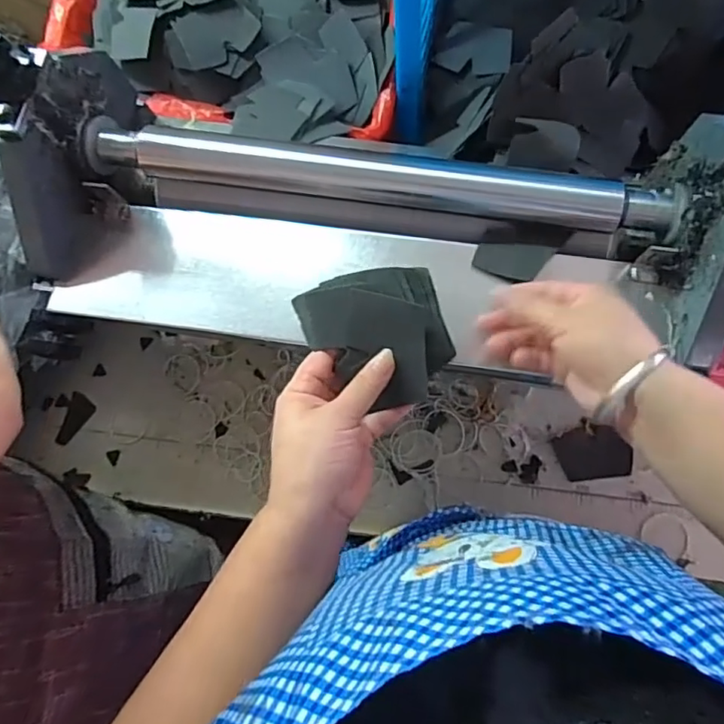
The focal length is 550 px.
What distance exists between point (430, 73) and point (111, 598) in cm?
58.2

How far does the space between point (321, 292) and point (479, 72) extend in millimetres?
350

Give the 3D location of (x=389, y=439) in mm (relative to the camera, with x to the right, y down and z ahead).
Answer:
(31, 78, 598)

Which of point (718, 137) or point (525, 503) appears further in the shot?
point (525, 503)

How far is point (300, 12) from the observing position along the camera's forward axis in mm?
536

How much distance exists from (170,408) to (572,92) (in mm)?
514

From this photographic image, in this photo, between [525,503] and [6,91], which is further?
[525,503]

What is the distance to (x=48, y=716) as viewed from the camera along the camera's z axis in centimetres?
41.6

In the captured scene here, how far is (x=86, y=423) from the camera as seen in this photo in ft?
2.090

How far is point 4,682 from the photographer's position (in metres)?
0.390

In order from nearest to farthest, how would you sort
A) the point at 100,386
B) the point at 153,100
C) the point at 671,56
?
the point at 671,56, the point at 153,100, the point at 100,386

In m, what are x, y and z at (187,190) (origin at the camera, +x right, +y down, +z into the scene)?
(-0.154, -0.155, 0.484)

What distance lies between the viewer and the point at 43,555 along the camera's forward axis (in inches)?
17.24

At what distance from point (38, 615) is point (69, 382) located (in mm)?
284

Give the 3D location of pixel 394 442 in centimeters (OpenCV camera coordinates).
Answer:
(3.7, 8.0, 59.8)

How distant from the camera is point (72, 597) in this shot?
44.6cm

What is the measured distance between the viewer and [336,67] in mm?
553

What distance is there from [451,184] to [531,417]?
0.887 ft

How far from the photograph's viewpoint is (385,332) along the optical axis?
0.366 meters

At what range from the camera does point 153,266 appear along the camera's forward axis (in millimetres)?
562

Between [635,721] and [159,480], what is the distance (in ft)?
1.742

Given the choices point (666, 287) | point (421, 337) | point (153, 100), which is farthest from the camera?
point (153, 100)

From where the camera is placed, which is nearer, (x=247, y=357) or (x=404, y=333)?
(x=404, y=333)
